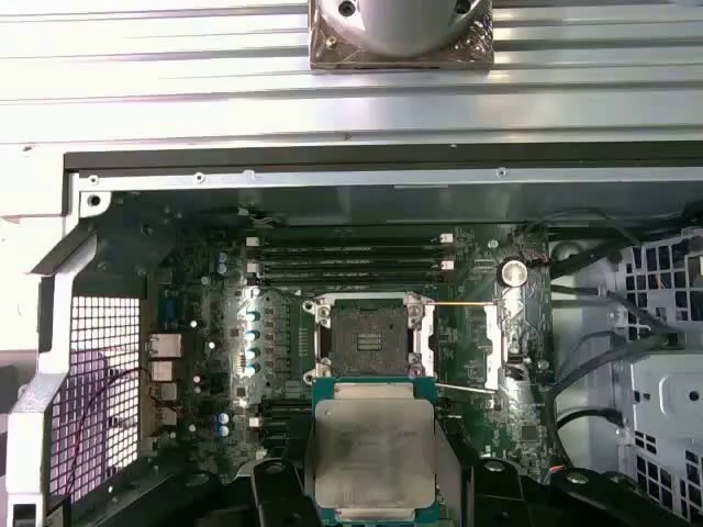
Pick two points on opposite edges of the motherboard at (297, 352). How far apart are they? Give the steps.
Actual size: about 29.9 cm
Endpoints: (152, 353), (551, 351)
Size in pixels = sqrt((551 - 152)^2 + (353 - 351)^2) = 399 px
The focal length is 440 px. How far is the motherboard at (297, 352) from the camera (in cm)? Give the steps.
Distance from the camera = focal length * actual size / size in pixels = 440 * 29.9 / 399 = 33.0 cm
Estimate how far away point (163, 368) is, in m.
0.313
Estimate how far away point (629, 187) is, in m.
0.239
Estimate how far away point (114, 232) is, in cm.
23.2
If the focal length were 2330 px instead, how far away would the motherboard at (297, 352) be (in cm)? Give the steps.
Distance from the camera = focal length * actual size / size in pixels = 2330 * 29.9 / 399 = 174.6 cm
